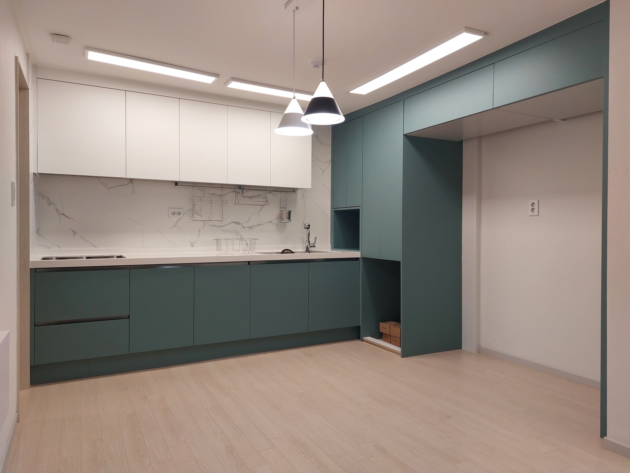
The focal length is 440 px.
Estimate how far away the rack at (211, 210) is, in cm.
408.9
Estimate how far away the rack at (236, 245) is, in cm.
400.1
